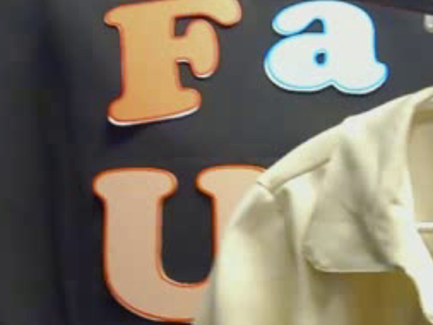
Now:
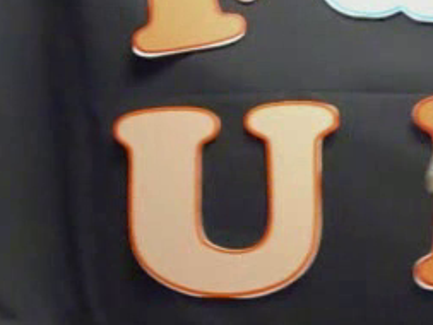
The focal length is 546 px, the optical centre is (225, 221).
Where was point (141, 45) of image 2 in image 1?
[115, 114]
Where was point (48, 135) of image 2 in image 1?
[41, 187]
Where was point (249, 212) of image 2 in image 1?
[198, 255]
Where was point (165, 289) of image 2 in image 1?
[132, 315]
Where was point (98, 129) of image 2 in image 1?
[80, 183]
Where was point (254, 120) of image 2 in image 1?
[203, 180]
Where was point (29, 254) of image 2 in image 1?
[24, 282]
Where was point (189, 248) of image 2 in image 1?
[151, 283]
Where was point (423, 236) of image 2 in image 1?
hidden
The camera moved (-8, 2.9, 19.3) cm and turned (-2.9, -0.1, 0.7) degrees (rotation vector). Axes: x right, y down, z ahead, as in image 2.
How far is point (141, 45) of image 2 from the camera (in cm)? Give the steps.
In image 1: (115, 114)
Lens distortion: too large to triangulate
Depth by eye ≈ 80.4 cm
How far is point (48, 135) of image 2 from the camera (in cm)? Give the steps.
In image 1: (41, 187)
Lens distortion: too large to triangulate
Depth by eye ≈ 82.3 cm
